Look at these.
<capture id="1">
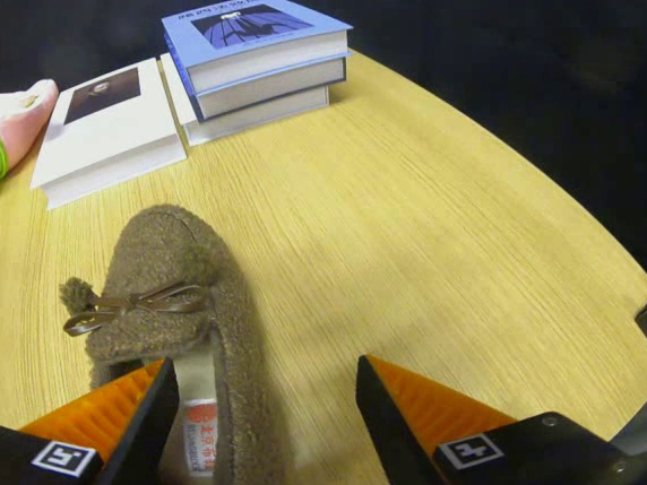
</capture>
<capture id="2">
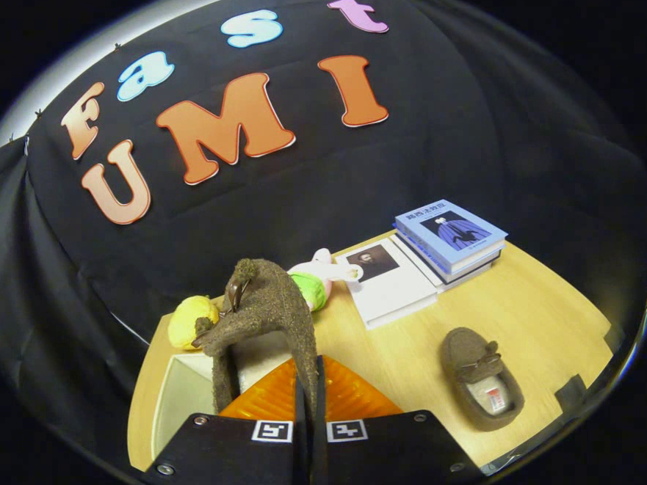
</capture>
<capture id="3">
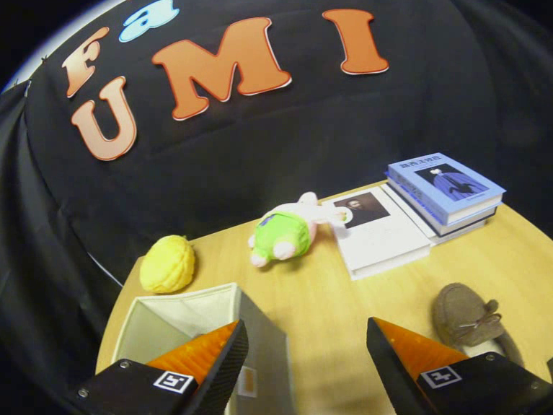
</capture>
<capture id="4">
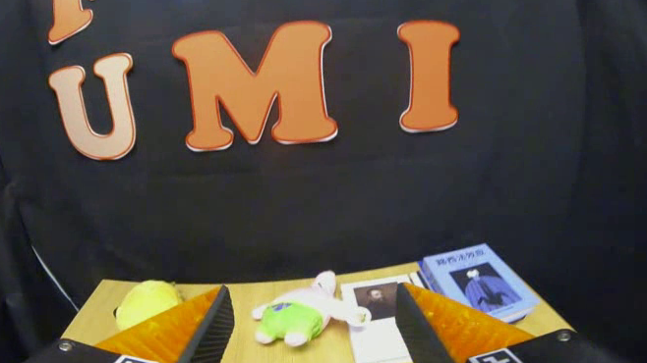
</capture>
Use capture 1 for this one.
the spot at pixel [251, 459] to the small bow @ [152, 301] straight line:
9.4 cm
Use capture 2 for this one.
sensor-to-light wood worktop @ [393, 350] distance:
38.0 cm
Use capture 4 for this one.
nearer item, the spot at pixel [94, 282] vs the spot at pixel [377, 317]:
the spot at pixel [377, 317]
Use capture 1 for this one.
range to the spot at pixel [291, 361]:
20.7 cm
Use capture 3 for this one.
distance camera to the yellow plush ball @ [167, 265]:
51.0 cm
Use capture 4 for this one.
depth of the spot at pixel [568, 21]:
64.3 cm
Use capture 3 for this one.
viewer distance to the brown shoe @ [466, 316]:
18.6 cm
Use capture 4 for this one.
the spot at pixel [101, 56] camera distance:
61.6 cm
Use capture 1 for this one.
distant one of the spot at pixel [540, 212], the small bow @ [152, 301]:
the spot at pixel [540, 212]
